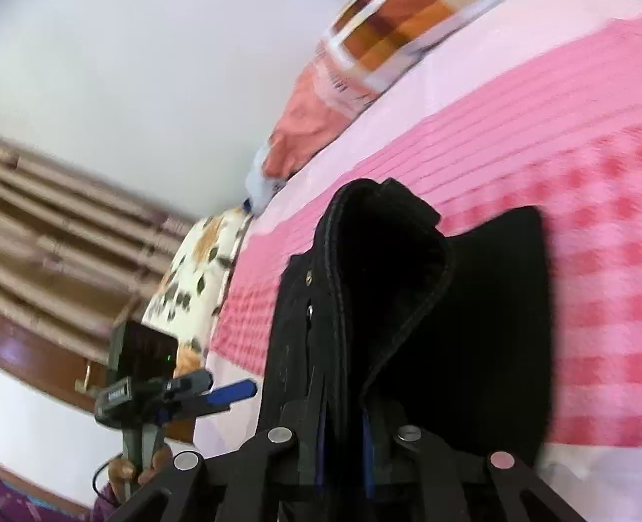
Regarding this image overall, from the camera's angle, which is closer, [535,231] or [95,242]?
[535,231]

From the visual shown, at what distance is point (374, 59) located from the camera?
43.2 cm

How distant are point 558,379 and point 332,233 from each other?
11.5 cm

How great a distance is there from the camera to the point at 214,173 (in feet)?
3.409

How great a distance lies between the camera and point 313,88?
548mm

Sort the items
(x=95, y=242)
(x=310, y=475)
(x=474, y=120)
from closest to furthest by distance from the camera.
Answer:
(x=310, y=475) → (x=474, y=120) → (x=95, y=242)

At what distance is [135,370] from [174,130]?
86.9cm

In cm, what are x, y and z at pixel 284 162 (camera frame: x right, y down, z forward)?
(-9.2, -24.3, 72.3)

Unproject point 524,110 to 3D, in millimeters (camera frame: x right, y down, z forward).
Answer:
(145, -116, 167)

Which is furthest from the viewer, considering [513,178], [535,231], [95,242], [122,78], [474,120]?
[95,242]

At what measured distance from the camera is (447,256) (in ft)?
0.353

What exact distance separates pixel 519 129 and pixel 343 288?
180mm

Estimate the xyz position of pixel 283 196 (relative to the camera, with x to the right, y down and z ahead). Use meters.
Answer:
(-0.089, -0.151, 0.707)

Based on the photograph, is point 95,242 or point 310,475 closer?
point 310,475

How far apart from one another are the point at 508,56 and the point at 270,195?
67.1 centimetres

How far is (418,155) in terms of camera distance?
0.885 feet

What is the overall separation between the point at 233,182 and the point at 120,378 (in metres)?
0.925

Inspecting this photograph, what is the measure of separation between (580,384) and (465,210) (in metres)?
0.136

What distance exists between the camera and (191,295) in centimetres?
84.9

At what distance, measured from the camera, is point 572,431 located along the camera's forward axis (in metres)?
0.078

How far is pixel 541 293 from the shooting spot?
4.47 inches

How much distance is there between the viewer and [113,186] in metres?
1.183

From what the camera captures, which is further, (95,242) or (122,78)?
(95,242)
